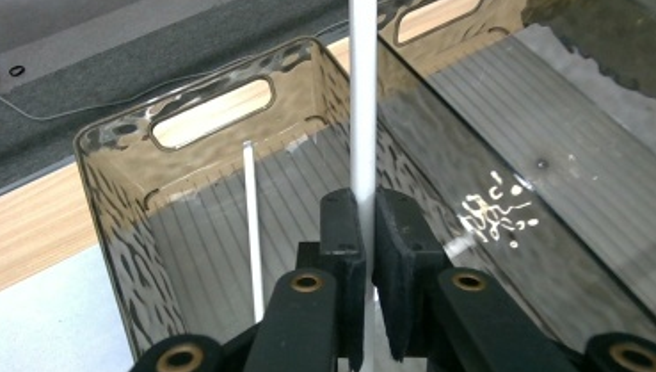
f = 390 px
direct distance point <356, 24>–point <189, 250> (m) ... 0.21
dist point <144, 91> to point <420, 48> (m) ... 1.17
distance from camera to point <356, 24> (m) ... 0.09
